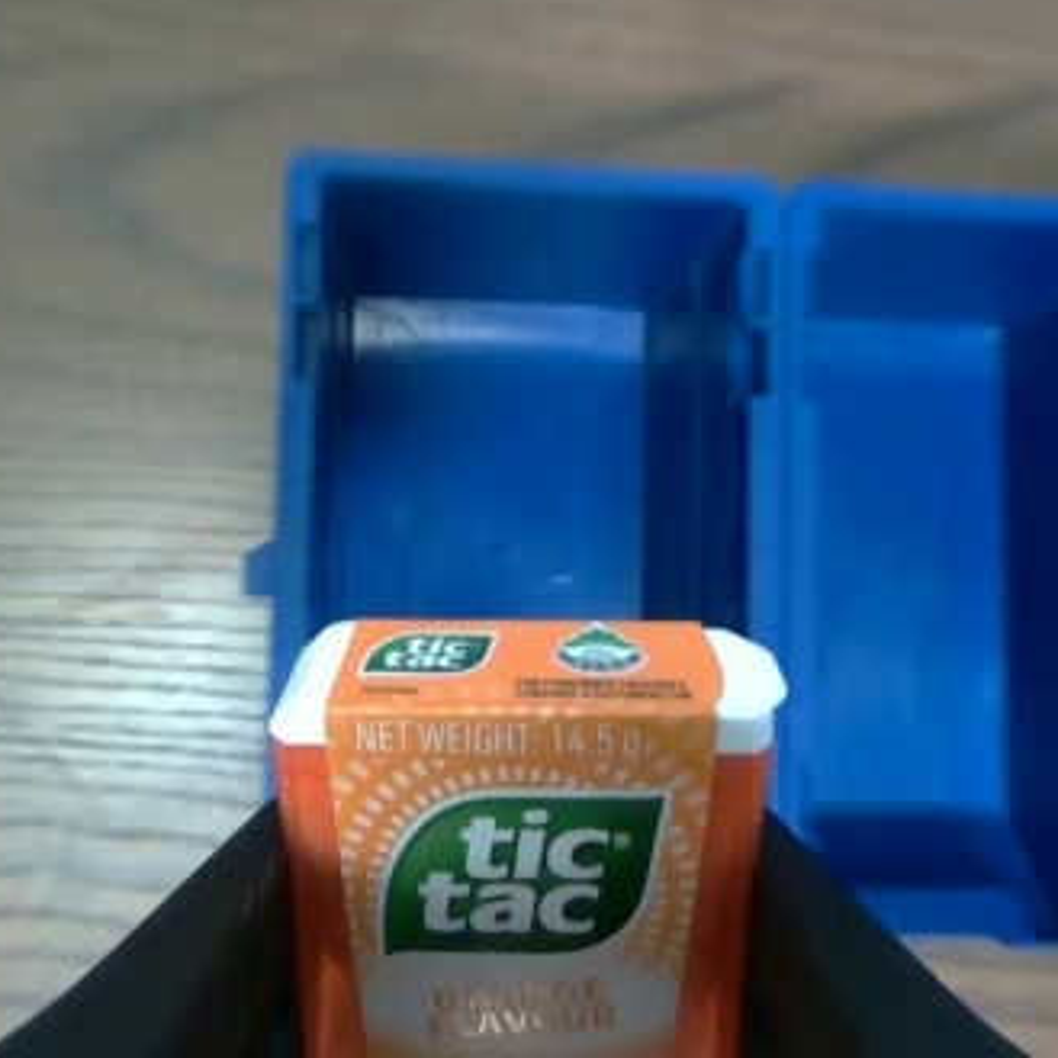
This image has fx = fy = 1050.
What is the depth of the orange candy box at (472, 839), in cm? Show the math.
Physical span ≈ 3.2 cm
Opposite edges: (287, 839), (760, 839)
Span in the image = 760 - 287 = 473 px
Depth = focal length × physical span / span in the image = 1050 × 3.2 / 473 = 7.1 cm
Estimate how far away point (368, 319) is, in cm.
28.0
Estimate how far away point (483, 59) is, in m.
0.295
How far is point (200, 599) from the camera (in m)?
0.274
